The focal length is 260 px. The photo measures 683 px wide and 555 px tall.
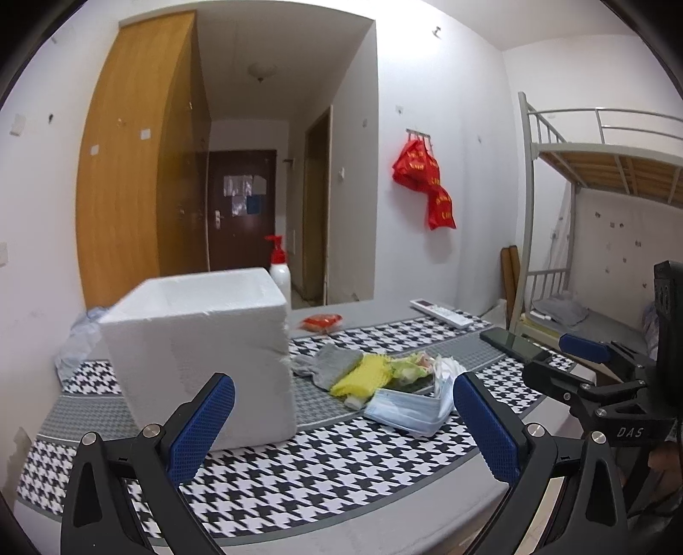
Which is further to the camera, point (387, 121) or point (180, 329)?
point (387, 121)

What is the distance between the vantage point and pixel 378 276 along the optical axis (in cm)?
161.4

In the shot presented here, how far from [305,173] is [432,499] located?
3042 mm

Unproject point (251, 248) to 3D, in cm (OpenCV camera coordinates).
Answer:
(-138.5, -72.4, 373.4)

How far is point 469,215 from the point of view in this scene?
1.791 m

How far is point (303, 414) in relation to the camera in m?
0.304

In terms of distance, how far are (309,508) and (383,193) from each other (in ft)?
5.093

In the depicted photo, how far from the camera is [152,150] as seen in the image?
97.0 cm

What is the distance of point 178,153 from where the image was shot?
142.5cm

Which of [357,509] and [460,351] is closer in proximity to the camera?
[357,509]

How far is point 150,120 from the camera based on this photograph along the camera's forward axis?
89.9 centimetres

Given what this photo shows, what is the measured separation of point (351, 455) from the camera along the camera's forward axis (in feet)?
0.793

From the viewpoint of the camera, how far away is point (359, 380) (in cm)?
33.3

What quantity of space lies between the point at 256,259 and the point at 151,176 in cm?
280.6

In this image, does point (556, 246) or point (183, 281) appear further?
point (556, 246)

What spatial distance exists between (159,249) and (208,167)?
2694mm

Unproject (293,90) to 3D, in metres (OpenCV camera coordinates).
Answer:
(-0.587, -2.396, 2.321)
